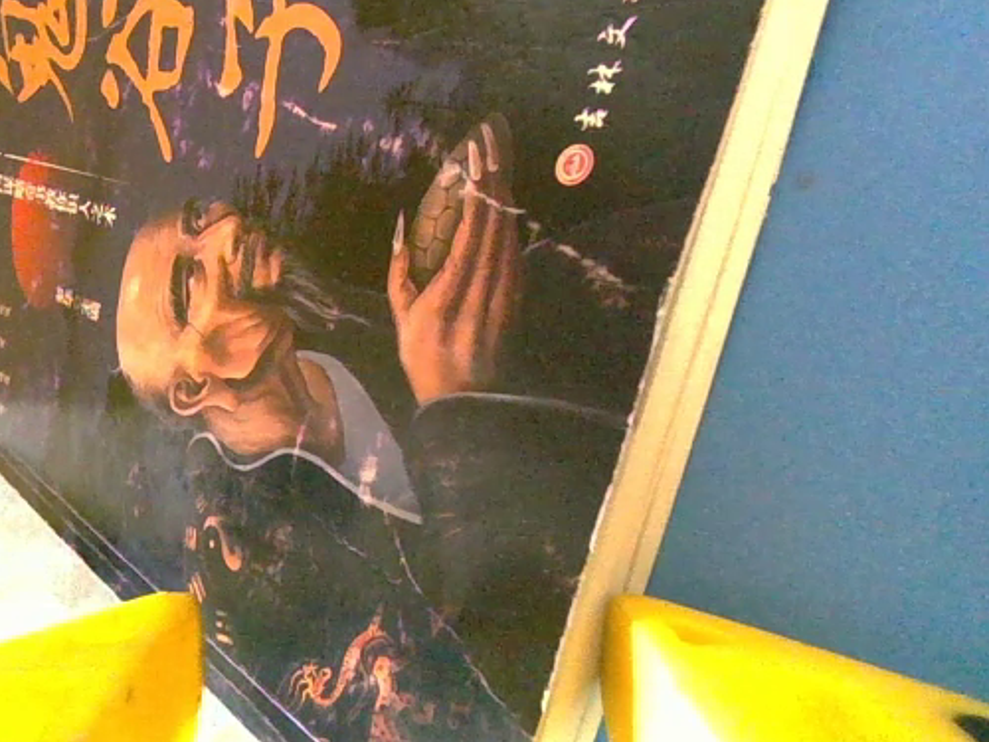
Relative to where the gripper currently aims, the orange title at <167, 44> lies 5cm to the left and 6cm up.
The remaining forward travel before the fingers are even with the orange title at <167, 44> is 10cm.
